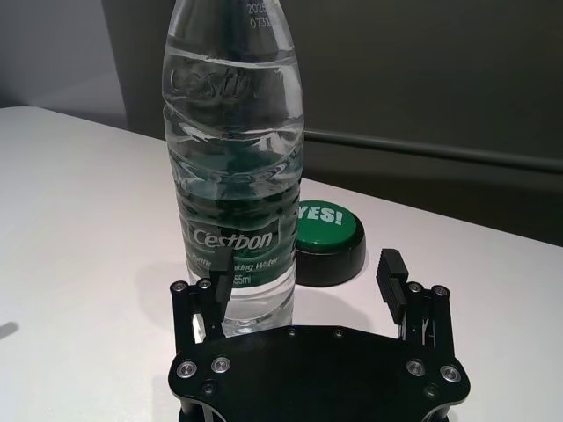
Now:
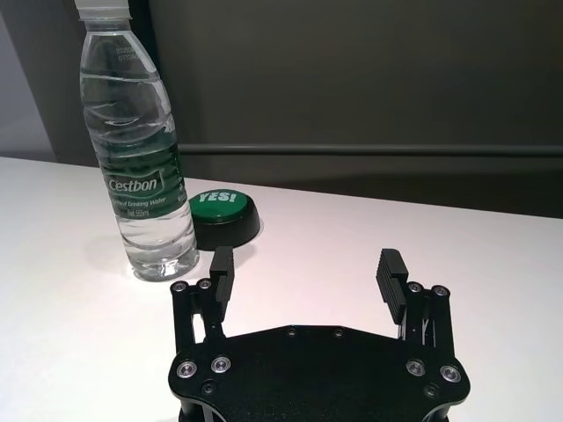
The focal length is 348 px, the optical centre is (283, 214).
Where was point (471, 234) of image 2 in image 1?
out of view
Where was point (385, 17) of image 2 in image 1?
out of view
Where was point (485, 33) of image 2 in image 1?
out of view
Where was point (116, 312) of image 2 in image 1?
hidden
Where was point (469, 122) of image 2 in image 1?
out of view
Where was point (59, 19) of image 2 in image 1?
out of view
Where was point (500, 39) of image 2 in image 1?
out of view
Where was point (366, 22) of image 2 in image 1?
out of view
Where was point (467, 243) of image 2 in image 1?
out of view
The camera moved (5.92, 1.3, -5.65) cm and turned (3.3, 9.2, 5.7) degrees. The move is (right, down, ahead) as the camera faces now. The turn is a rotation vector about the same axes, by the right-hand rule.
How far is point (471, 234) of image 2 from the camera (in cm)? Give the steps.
Match in image 1: out of view, so can't triangulate
Estimated depth ≈ 40.4 cm
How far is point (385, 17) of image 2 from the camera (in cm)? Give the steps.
Match in image 1: out of view, so can't triangulate
Estimated depth ≈ 63.0 cm
